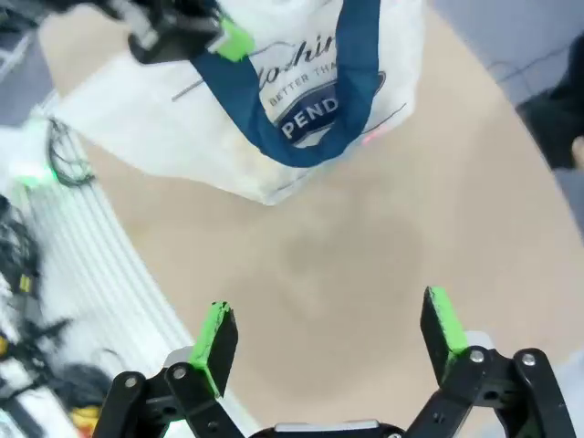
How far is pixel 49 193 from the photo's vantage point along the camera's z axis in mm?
643

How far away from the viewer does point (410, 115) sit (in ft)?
1.393

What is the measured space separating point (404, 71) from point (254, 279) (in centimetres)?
33.6

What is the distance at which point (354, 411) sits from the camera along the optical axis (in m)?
0.458

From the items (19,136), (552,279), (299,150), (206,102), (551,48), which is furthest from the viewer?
(551,48)

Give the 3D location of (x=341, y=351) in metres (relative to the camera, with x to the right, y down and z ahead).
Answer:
(0.071, 0.183, 0.454)

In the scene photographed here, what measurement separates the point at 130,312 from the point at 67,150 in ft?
1.316

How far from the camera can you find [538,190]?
40.6 cm

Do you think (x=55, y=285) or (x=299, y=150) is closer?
(x=299, y=150)

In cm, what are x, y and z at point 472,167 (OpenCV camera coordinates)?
(25.5, -8.3, 41.9)

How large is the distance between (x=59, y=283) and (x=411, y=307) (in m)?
0.761

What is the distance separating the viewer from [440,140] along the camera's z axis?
42.2 centimetres

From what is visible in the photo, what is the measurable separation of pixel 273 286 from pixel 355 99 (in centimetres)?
28.0

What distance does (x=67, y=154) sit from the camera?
629 mm

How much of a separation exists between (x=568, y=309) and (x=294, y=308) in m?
0.473

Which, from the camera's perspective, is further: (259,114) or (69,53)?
(69,53)

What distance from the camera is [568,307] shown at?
16.10 inches

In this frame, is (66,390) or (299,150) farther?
(66,390)

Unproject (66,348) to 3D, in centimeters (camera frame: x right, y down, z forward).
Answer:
(-58.2, 31.5, 66.7)

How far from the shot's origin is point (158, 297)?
61.6cm

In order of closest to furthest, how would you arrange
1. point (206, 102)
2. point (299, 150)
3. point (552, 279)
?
point (206, 102) < point (299, 150) < point (552, 279)

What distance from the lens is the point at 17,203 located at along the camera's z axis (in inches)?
24.67

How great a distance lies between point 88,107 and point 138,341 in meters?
0.569
